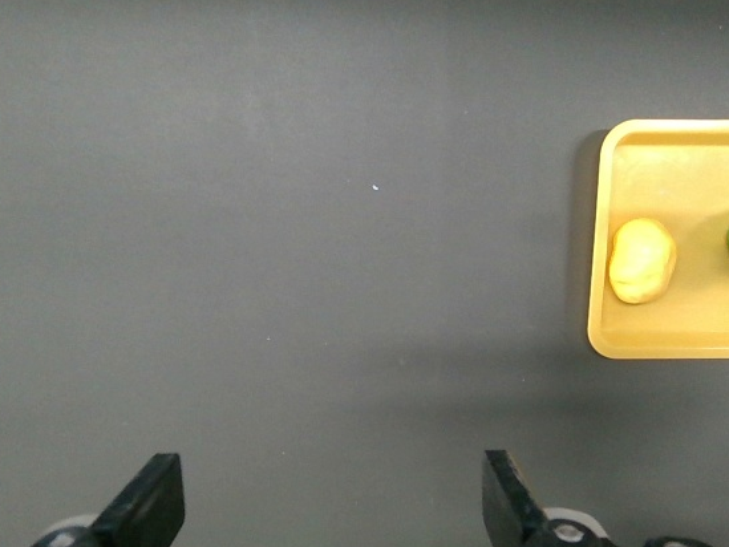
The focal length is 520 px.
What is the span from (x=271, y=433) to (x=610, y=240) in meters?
0.46

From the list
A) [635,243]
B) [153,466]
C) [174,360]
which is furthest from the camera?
[174,360]

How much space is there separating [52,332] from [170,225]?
0.642 feet

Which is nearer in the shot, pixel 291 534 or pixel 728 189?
pixel 728 189

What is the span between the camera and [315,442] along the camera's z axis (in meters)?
0.62

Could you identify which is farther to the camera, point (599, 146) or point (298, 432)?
point (298, 432)

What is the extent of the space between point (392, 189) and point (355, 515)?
406mm

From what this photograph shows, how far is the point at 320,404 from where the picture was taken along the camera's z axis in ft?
2.02

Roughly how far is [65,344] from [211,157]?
0.28 m

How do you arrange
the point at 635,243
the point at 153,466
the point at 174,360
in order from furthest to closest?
the point at 174,360 → the point at 635,243 → the point at 153,466

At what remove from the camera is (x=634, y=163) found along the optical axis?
57.5cm

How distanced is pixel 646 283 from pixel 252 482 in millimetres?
512

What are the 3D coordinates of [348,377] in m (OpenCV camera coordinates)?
(-0.019, 0.125, 0.612)

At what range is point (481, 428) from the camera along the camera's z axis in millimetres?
621

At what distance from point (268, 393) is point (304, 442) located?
0.249 ft

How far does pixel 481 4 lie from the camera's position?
558 millimetres

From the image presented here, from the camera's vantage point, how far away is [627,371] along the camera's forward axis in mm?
611

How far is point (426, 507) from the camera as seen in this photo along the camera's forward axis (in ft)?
2.08

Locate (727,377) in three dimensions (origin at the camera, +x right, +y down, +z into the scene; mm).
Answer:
(439, 126, 612)

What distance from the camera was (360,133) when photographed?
576 millimetres

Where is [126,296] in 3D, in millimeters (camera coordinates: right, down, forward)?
(-278, 28, 600)

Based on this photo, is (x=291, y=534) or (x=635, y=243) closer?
(x=635, y=243)

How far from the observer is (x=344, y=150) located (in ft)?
1.90
